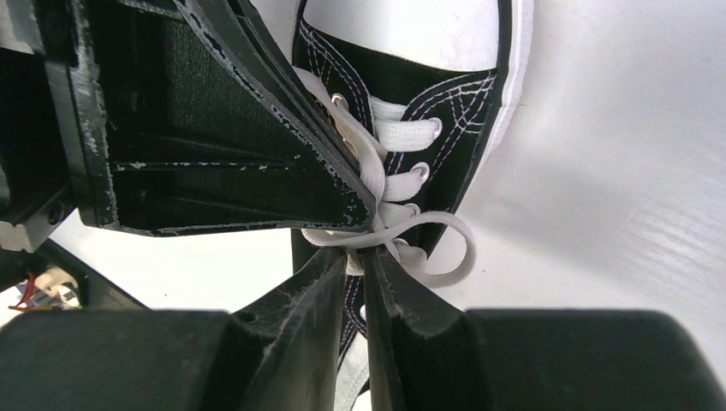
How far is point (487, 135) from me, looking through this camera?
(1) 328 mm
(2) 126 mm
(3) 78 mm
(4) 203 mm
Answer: (2) 126 mm
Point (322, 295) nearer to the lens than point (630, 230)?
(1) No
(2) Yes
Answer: (2) Yes
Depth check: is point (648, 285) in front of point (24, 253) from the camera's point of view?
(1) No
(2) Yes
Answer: (2) Yes
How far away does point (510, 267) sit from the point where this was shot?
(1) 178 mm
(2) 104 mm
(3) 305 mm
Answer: (1) 178 mm
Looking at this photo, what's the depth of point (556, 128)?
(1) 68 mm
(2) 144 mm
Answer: (2) 144 mm
